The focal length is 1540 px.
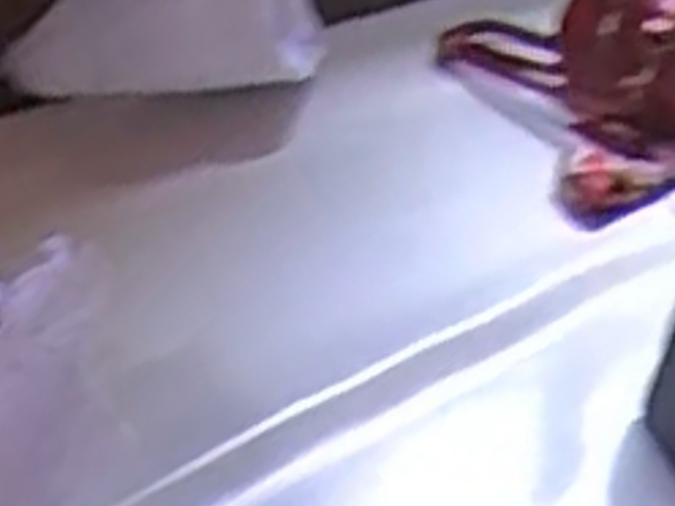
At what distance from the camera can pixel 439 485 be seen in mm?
766

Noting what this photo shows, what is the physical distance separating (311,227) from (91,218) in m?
0.13

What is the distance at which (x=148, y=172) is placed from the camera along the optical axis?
948mm

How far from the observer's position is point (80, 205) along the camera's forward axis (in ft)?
3.00

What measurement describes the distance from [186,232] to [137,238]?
0.097 feet

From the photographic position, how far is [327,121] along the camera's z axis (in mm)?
994

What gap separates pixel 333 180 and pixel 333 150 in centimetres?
2.7

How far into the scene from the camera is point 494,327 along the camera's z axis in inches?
33.20

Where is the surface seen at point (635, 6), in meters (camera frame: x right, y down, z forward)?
(0.189, -0.157, 1.000)

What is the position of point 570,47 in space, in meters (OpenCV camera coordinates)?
(0.155, -0.138, 1.048)

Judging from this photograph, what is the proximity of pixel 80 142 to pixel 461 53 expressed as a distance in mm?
298

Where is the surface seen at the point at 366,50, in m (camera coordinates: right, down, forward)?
(0.019, -0.140, 1.067)

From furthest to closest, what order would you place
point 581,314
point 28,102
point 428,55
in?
point 428,55 > point 28,102 > point 581,314

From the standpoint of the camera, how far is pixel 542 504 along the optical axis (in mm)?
801

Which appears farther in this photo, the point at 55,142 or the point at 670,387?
the point at 55,142

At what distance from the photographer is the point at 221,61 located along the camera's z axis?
98.9 centimetres

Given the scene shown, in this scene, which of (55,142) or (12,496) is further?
(55,142)

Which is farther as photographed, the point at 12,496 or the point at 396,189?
the point at 396,189

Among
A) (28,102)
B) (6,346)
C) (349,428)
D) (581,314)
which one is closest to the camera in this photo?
(6,346)

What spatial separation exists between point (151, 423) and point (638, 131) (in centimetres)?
44.0

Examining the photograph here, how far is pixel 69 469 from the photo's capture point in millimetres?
620

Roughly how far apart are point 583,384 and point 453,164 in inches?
7.21

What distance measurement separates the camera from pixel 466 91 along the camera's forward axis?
1051mm
